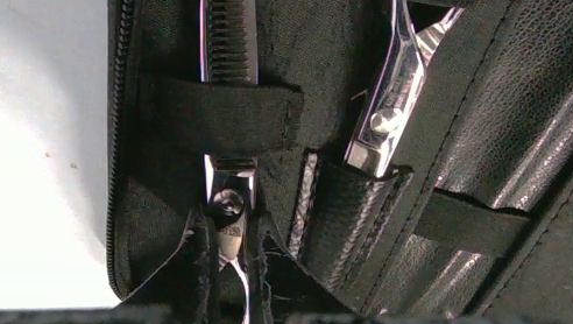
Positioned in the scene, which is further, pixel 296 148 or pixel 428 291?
pixel 428 291

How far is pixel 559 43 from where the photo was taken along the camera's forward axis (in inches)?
4.53

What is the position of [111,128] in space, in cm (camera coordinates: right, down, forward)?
(-4.7, -0.9, 13.1)

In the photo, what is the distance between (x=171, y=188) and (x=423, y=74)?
74mm

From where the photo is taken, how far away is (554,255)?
0.154m

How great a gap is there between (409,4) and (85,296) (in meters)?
0.157

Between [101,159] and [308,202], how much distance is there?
0.210 feet

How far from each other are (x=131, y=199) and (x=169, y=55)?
0.157 feet

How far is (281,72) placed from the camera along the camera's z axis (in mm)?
121

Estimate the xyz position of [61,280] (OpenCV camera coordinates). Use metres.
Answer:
(-0.086, 0.045, 0.184)

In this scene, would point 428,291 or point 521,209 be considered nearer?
point 521,209

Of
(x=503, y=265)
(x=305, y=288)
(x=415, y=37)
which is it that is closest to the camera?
(x=305, y=288)

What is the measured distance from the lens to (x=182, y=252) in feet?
0.334

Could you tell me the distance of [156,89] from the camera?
120mm

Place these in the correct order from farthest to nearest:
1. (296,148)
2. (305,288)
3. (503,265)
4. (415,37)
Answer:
(503,265)
(296,148)
(415,37)
(305,288)

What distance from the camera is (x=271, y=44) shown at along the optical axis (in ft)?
0.386

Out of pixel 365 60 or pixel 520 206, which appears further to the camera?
pixel 520 206

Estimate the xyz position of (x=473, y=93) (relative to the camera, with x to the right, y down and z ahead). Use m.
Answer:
(0.044, -0.016, 0.123)

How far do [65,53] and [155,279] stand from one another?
0.073m

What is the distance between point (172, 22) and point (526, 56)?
0.266 ft

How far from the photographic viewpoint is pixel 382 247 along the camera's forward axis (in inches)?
6.24

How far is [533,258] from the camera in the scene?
0.156 meters

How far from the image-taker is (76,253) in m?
0.175
